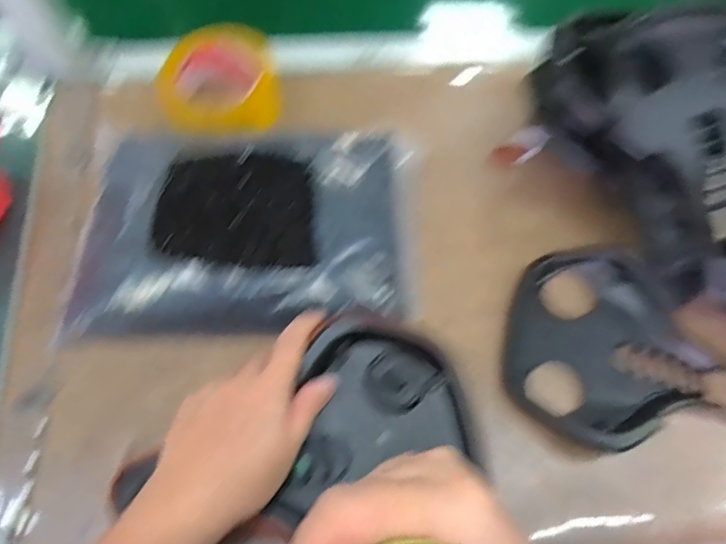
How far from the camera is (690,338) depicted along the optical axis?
0.455 m

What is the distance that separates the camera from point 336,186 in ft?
1.513

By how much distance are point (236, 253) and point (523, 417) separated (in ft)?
0.893

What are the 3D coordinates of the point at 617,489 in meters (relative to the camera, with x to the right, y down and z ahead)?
(0.204, 0.175, 0.424)

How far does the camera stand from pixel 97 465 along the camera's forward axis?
382 mm

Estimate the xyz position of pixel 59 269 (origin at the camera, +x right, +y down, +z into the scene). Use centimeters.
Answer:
(-26.3, -0.3, 44.1)

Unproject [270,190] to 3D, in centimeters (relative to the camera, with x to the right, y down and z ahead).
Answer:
(-8.3, -7.2, 46.0)

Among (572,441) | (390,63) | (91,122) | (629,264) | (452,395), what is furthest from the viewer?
(390,63)

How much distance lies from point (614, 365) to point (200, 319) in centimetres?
35.0

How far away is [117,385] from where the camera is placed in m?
0.409

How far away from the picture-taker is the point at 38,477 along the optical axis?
376mm

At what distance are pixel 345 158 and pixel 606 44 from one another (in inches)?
9.27

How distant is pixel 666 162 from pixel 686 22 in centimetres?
11.9

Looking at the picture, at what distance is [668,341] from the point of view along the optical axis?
454mm

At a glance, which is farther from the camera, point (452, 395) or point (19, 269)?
point (19, 269)

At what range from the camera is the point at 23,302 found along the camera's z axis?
16.72 inches

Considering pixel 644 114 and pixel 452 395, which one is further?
pixel 644 114

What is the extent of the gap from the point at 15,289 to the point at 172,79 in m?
0.243

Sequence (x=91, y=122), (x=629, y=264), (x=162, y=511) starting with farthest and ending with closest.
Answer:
(x=91, y=122), (x=629, y=264), (x=162, y=511)

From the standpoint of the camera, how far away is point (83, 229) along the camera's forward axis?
45.6 centimetres

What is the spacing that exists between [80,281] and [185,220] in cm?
10.1

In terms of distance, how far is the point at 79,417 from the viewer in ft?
1.300

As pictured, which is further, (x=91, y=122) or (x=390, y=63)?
(x=390, y=63)
